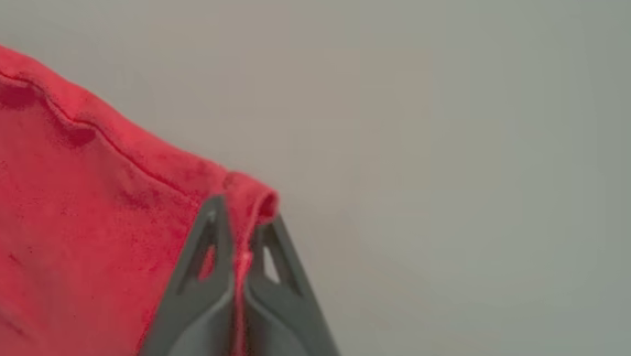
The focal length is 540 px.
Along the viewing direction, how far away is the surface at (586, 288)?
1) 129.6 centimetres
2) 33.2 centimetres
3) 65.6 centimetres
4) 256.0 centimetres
2) 33.2 centimetres
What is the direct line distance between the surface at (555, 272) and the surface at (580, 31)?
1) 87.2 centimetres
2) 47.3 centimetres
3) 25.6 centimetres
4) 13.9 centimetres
4) 13.9 centimetres
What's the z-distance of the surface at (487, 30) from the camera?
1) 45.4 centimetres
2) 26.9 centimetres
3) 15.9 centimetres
2) 26.9 centimetres
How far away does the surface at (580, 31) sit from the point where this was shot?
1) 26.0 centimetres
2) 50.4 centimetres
1) 26.0 centimetres
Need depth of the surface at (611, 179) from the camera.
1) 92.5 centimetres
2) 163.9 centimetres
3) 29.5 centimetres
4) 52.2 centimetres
3) 29.5 centimetres
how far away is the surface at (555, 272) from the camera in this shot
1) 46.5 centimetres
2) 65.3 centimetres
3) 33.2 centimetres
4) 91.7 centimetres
3) 33.2 centimetres
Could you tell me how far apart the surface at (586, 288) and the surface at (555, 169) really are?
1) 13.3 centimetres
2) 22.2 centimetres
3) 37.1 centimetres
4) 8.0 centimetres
4) 8.0 centimetres
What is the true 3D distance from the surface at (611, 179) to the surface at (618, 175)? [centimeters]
0.3 centimetres.
